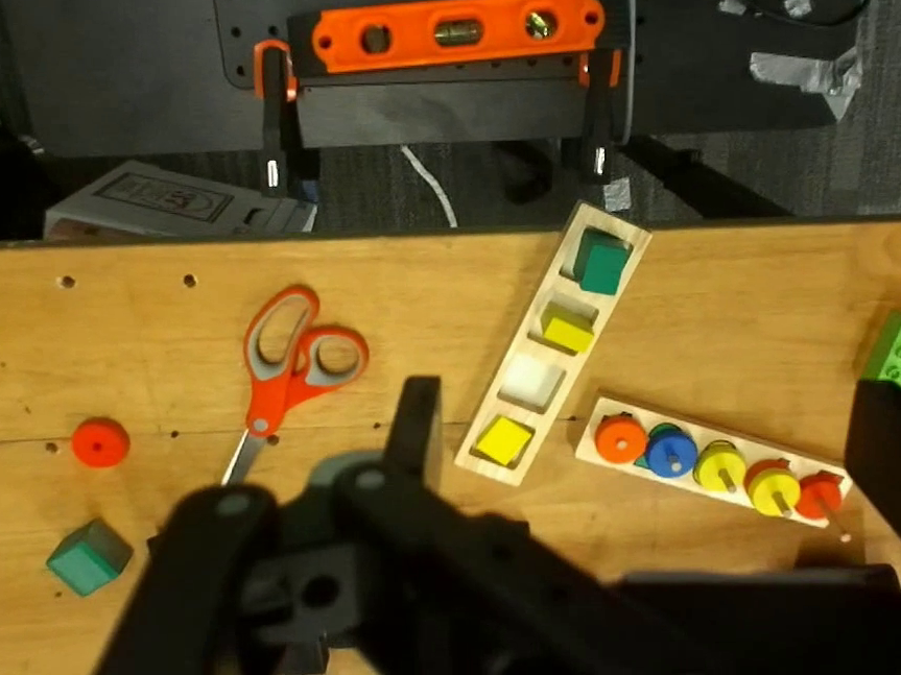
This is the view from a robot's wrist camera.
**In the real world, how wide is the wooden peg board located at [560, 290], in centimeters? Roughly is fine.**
5

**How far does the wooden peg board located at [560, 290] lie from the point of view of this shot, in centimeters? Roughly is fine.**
53

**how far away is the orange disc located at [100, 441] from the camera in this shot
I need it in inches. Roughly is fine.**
22

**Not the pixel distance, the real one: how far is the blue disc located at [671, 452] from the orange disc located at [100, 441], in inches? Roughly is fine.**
16

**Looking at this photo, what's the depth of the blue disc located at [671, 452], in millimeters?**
559

